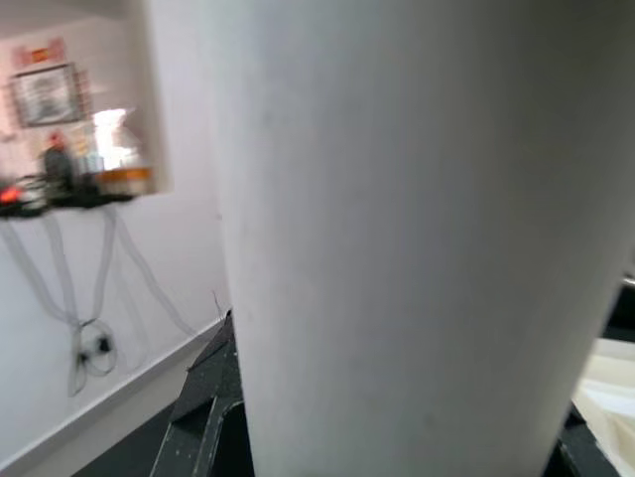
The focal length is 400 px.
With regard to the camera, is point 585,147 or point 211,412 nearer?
point 585,147

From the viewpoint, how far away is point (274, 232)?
0.05 metres

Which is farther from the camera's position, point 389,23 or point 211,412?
point 211,412

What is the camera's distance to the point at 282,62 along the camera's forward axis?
1.60 inches

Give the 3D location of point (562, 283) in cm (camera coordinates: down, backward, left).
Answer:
(0.5, -4.6, -2.8)

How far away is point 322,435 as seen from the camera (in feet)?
0.18

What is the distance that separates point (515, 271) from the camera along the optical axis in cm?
4.4

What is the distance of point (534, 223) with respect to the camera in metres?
0.04

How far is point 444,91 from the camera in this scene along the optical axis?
0.04 m

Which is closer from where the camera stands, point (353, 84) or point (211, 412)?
point (353, 84)

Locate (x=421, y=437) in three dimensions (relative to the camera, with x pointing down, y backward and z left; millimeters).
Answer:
(26, -53, -13)

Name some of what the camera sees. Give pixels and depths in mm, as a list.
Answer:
- white leg [416, 229]: 43 mm

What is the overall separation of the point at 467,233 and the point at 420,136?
11 mm

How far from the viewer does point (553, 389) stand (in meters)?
0.05

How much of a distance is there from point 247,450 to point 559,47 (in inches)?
2.68

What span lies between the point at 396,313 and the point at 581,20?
0.03 m

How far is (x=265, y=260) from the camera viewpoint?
0.164 feet
